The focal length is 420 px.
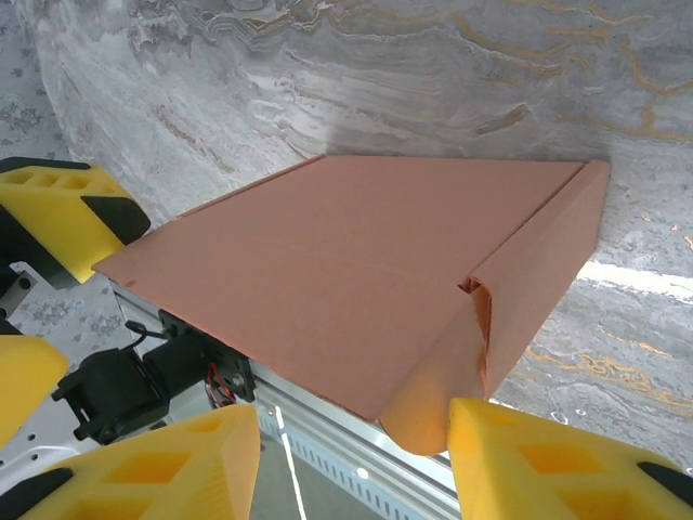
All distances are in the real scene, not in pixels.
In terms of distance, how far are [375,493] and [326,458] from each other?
0.205 feet

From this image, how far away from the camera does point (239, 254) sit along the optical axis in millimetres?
148

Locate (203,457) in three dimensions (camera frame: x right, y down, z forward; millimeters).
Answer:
(-23, 32, 67)

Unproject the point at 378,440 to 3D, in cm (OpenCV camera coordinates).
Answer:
(2.5, 14.7, 34.4)

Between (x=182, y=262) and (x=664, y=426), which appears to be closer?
(x=182, y=262)

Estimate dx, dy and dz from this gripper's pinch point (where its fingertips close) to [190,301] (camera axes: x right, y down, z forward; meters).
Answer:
(-0.049, -0.023, 0.034)

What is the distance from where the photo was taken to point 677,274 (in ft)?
0.524

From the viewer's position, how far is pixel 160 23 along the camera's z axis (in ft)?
1.073

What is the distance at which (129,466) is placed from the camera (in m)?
0.069

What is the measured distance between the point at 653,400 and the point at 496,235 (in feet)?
0.418

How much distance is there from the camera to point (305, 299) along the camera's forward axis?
0.113m

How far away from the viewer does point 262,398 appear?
0.472 metres

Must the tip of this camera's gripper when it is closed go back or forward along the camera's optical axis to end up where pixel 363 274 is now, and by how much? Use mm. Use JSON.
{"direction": "forward", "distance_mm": 25}

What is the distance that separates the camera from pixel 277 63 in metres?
0.260

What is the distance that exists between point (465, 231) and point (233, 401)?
0.462 m

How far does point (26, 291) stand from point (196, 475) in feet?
0.667

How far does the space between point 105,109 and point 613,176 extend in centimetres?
49.5

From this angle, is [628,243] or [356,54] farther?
[356,54]

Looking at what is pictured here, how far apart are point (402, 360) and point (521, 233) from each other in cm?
6.2

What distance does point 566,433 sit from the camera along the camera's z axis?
72mm

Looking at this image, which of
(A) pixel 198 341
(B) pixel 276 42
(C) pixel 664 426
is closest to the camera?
(C) pixel 664 426

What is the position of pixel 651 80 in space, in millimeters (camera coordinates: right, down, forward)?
(104, -62, 143)

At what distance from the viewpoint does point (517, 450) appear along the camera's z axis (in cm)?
6.8

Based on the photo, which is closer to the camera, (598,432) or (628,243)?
(628,243)

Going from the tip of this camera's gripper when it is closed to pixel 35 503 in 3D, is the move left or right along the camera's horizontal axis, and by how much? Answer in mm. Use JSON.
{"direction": "left", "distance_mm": 43}

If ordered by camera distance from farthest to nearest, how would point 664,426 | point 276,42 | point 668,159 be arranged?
point 276,42 > point 664,426 > point 668,159

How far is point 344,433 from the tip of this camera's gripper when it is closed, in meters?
0.309
